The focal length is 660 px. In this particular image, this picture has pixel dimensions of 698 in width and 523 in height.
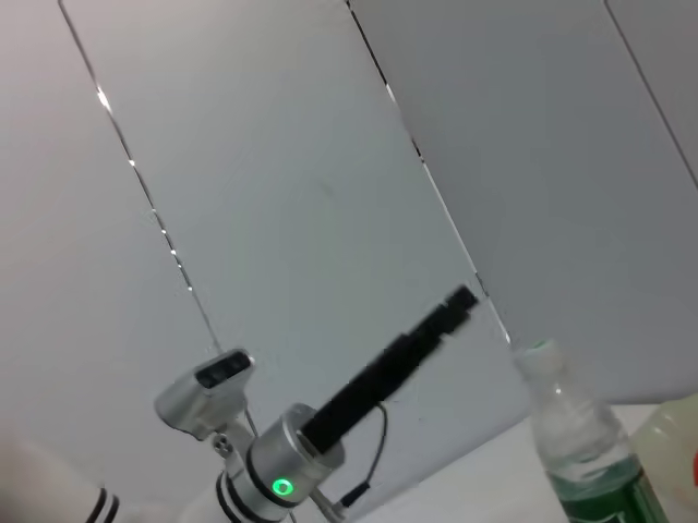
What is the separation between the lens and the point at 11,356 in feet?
2.622

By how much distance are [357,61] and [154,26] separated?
297 mm

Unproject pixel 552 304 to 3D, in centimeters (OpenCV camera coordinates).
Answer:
(26.7, 5.7, 90.3)

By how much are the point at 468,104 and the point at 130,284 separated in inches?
19.94

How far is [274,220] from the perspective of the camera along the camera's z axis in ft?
3.054

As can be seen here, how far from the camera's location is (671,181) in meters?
0.678

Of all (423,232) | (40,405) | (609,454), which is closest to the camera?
(609,454)

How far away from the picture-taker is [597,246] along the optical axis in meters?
0.796

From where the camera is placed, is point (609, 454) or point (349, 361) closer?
point (609, 454)

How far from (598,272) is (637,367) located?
0.126 metres

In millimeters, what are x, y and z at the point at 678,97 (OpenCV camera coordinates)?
(308, -158, 637)

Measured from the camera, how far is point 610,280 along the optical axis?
79.9 cm

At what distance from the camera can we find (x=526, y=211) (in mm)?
876

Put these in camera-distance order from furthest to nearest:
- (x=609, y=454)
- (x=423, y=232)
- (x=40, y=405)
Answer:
(x=423, y=232) > (x=40, y=405) > (x=609, y=454)

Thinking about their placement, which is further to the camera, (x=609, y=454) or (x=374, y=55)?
(x=374, y=55)

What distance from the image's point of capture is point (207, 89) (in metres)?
0.939

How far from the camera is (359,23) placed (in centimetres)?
103.2

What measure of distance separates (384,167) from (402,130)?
70 mm

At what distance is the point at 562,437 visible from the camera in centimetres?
42.8

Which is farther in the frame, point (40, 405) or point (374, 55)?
point (374, 55)

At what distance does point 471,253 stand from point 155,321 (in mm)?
472

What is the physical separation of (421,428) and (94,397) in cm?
43.9

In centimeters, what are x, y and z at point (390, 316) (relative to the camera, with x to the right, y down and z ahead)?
(5.0, 7.8, 95.9)
